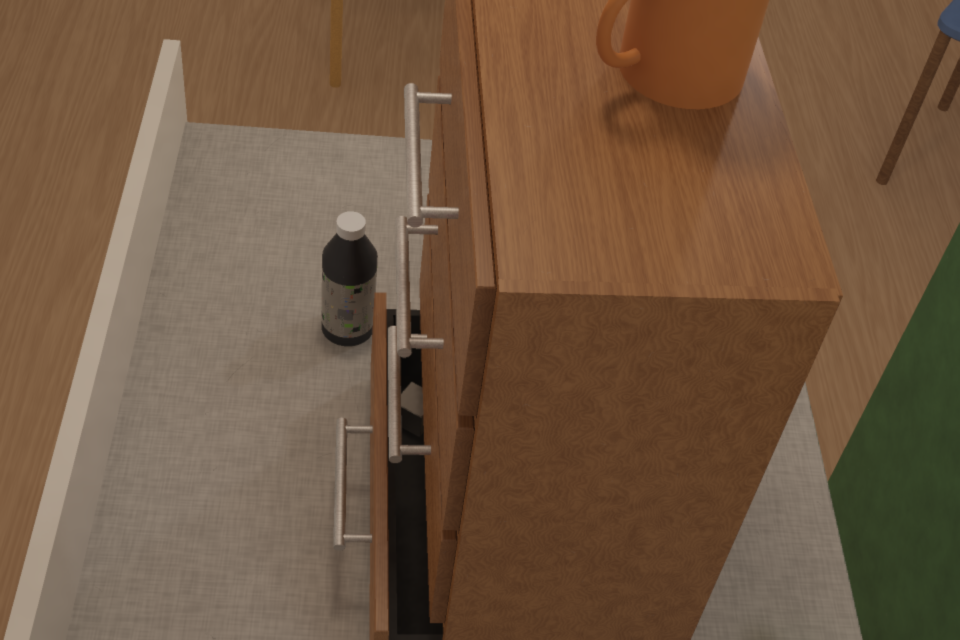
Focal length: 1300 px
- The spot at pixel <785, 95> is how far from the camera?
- 3.31 m
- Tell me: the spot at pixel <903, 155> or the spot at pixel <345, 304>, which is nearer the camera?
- the spot at pixel <345, 304>
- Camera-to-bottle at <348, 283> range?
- 1.38 m
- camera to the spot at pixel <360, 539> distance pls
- 1.20 m
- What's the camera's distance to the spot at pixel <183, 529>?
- 1.28 m
